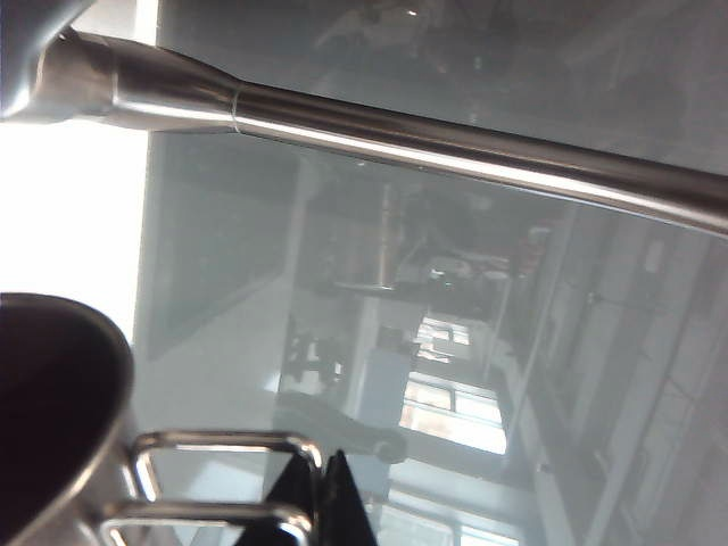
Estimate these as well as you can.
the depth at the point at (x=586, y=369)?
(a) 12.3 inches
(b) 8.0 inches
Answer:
(a) 12.3 inches
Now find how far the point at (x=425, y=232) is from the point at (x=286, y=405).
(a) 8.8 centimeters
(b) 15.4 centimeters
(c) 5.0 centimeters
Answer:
(b) 15.4 centimeters
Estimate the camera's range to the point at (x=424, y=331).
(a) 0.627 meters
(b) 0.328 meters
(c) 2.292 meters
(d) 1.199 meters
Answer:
(b) 0.328 meters
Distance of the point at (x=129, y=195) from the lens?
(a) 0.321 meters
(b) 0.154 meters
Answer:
(a) 0.321 meters
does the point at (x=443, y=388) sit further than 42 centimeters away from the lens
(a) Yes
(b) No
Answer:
(b) No
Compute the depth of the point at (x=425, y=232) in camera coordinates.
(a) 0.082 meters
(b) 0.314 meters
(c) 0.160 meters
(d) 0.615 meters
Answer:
(b) 0.314 meters
